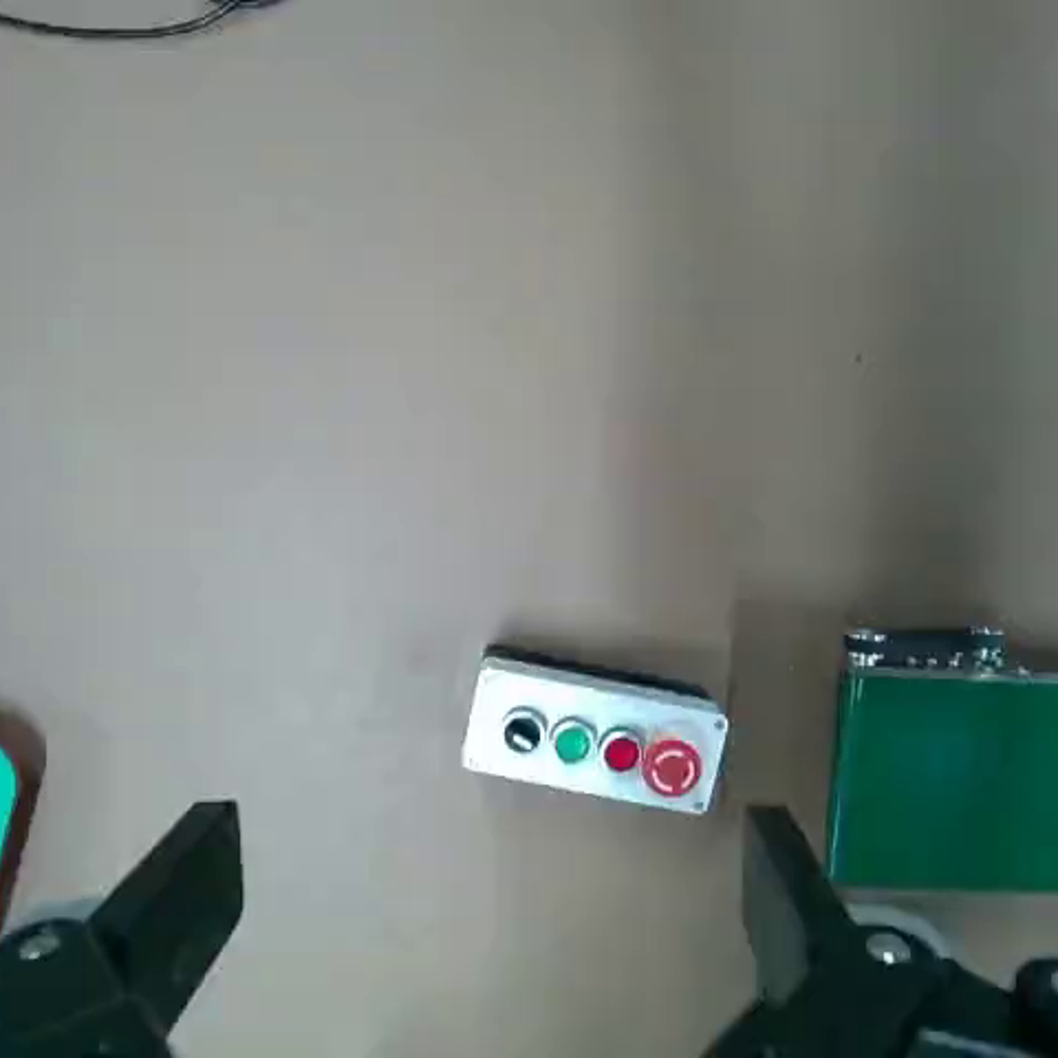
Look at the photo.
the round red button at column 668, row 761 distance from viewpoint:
552 mm.
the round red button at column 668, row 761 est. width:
36 mm.
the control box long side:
170 mm.
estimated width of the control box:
82 mm.
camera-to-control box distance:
562 mm.
